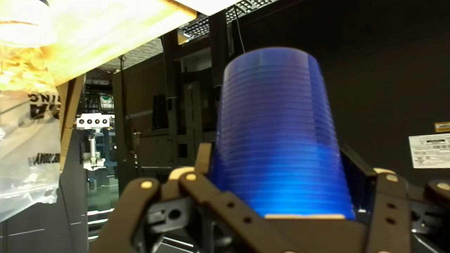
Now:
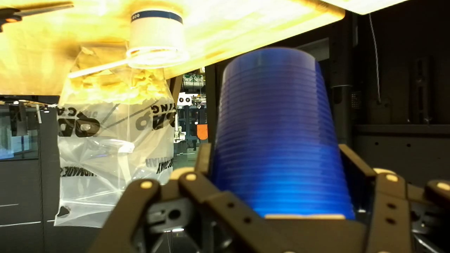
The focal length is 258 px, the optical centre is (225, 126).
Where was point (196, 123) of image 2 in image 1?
[115, 147]
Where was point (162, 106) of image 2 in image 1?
[43, 96]
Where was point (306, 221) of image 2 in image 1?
on the gripper
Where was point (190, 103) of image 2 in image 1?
[107, 125]
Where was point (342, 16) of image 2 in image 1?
[194, 15]
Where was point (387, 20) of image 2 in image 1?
[252, 34]
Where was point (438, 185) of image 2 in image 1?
on the gripper
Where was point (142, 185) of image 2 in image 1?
on the gripper
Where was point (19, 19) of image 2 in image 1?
out of view
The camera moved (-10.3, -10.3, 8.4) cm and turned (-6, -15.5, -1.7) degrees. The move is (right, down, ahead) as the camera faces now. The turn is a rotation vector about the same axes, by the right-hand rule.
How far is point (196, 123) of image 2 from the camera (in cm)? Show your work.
Match in image 1: (115, 147)
Lens distortion: small
Without the rotation = (115, 147) rotated by (6, 15.5, 1.7) degrees = (191, 117)
Parallax in y = 117 - 123 = -6 px, too small to triangulate
Depth by eye ~ 498.3 cm
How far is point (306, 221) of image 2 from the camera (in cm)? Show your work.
Match in image 1: it moves with the camera, so can't triangulate
Depth by eye ~ 9.2 cm
